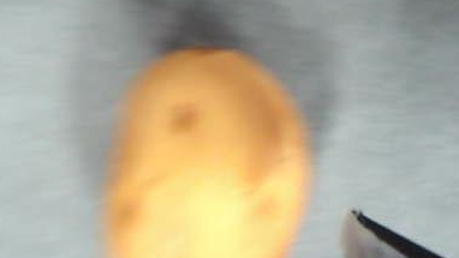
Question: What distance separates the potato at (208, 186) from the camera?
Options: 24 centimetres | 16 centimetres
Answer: 16 centimetres

